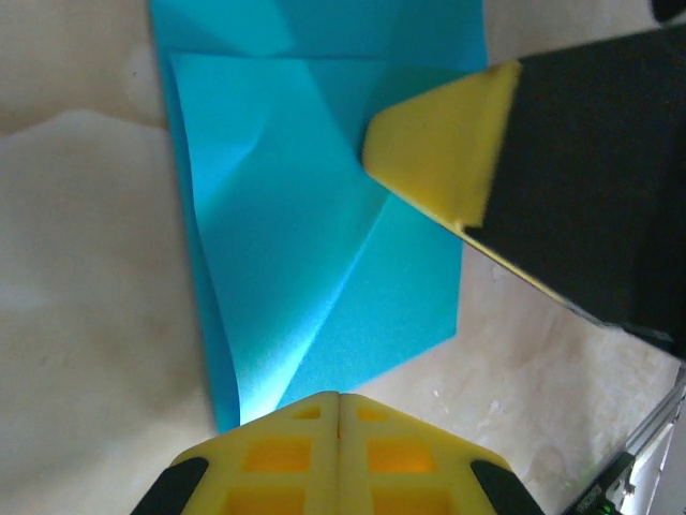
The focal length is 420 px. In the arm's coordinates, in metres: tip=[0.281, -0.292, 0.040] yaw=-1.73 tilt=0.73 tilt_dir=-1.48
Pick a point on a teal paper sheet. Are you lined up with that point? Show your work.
Teal paper sheet: at (327, 281)
Where the gripper would land, going straight down: (278, 370)
Gap right in the image: about 0.016 m
Gap up in the image: about 0.021 m
Image right, in the arm's axes = (cos(yaw), sin(yaw)) = (cos(-1.73), sin(-1.73)) = (-0.159, -0.987)
Image up, in the arm's axes = (-sin(yaw), cos(yaw)) = (0.987, -0.159)
Move = gap right * image right + gap up * image up = 0.016 * (-0.159, -0.987) + 0.021 * (0.987, -0.159) = (0.018, -0.019) m
New position = tip + move = (0.281, -0.292) + (0.018, -0.019) = (0.299, -0.311) m
Length of the move = sqrt(0.018^2 + (-0.019)^2) = 0.026 m
Lined up (within 0.02 m)? 0.026 >= 0.02, so no
